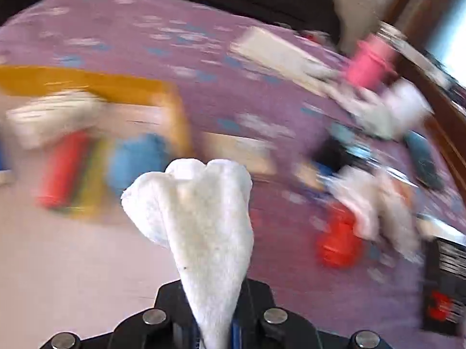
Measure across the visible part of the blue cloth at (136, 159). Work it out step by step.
Actual size ≈ 5.2 cm
Opposite edges: (107, 176), (166, 143)
Apparent size = √((166 − 107)² + (176 − 143)²) = 68 px
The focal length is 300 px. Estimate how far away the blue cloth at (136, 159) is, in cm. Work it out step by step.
Distance from the camera = focal length × actual size ÷ apparent size = 300 × 5.2 ÷ 68 = 22.9 cm
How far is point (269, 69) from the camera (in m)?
0.516
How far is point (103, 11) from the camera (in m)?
0.467
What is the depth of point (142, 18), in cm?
49.6
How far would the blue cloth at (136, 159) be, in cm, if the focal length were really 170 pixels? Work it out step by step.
Distance from the camera = focal length × actual size ÷ apparent size = 170 × 5.2 ÷ 68 = 13.0 cm
